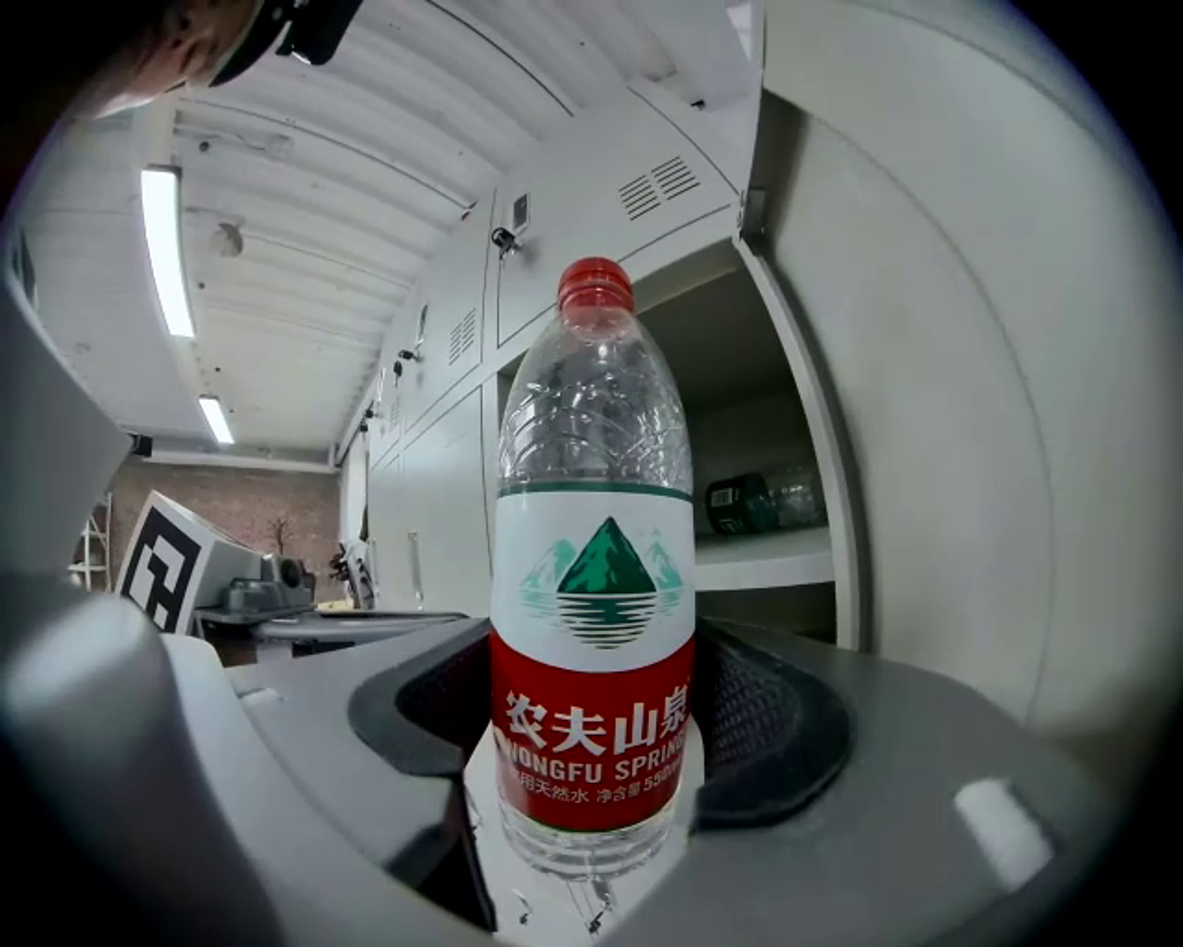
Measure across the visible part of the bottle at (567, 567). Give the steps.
Real size ≈ 5.3 cm
Endpoints: (494, 567), (692, 567)
Size in pixels = 692 - 494 = 198 px
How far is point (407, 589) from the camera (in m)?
0.404
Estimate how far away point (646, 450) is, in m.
0.071
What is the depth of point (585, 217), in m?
0.214
